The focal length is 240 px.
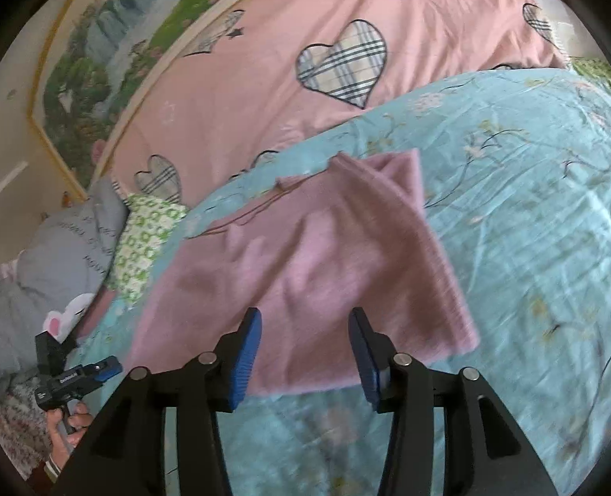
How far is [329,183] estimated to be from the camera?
321mm

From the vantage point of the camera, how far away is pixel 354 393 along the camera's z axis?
0.14 meters

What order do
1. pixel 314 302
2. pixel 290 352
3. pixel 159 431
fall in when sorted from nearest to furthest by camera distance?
pixel 159 431 → pixel 290 352 → pixel 314 302

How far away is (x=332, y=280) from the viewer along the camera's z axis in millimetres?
206

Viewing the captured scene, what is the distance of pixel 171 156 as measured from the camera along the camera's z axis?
535 millimetres

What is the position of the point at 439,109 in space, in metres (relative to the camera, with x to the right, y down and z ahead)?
(0.206, -0.213, 0.279)

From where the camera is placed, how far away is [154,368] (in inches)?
10.31

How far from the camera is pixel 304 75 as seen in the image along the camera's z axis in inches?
15.42

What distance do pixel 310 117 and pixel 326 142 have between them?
0.302ft

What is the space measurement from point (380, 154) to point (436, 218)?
0.454 ft

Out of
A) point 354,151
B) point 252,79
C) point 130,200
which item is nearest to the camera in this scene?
point 354,151

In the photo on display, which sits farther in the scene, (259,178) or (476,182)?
(259,178)

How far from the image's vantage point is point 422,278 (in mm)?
137

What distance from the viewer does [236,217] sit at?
417 mm

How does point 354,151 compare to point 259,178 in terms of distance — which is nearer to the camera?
point 354,151

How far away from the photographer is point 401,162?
0.829ft

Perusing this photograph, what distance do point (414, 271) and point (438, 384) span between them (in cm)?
9.1

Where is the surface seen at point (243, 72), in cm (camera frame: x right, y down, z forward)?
(-12.8, -36.6, 38.9)

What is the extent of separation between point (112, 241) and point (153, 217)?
17.9 cm

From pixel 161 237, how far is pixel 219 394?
696 millimetres

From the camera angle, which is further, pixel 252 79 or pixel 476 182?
pixel 252 79

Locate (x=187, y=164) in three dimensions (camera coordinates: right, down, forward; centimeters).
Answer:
(-31.3, -22.3, 55.2)

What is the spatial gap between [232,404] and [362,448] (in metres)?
0.10
